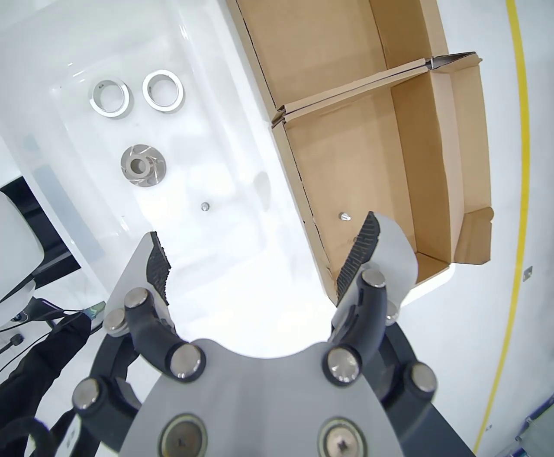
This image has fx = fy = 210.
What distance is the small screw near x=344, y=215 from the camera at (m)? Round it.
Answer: 0.35
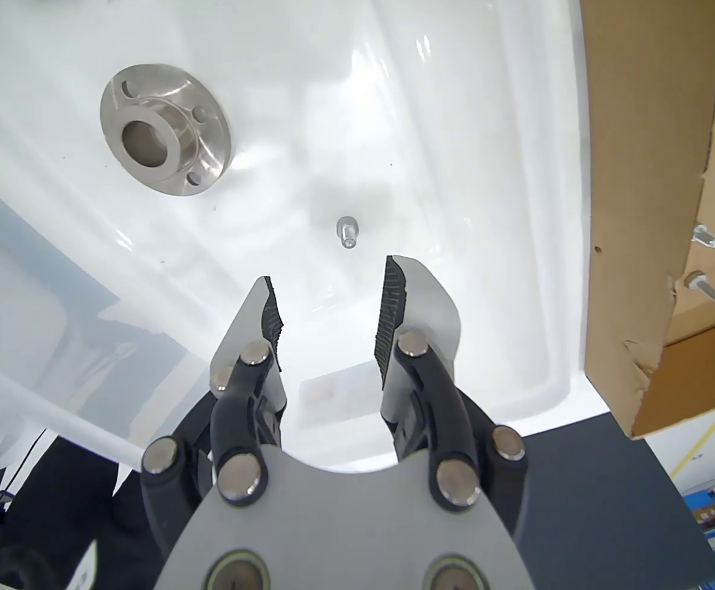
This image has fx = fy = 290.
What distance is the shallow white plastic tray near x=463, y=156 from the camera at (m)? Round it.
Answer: 0.14
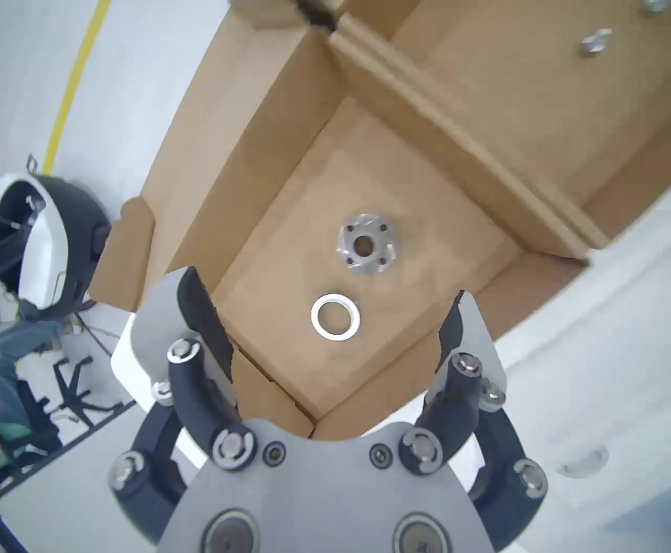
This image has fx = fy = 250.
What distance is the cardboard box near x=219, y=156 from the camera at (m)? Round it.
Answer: 0.20
